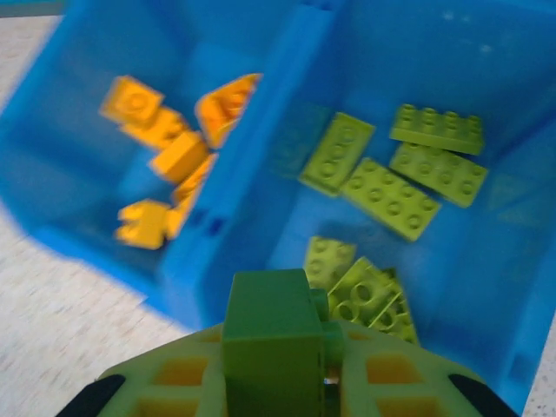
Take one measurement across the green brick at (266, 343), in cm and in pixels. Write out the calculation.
True size ≈ 2.0 cm
Opposite edges: (221, 343), (324, 343)
Apparent size = 324 - 221 = 103 px
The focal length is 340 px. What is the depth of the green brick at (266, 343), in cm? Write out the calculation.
Depth = focal length × true size / apparent size = 340 × 2.0 / 103 = 6.6 cm
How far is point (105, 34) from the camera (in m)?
0.23
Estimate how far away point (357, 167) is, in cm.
26.6
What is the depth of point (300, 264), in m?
0.26
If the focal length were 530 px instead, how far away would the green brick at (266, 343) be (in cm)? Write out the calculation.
Depth = focal length × true size / apparent size = 530 × 2.0 / 103 = 10.3 cm
